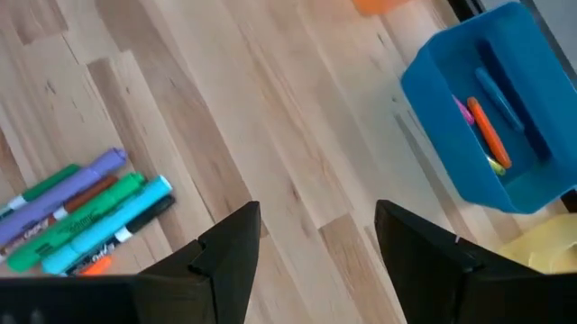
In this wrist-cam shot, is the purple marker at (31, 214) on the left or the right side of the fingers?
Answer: left
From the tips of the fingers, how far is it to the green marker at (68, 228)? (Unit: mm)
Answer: 251 mm
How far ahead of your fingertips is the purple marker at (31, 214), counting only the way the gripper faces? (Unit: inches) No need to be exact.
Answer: 5 in
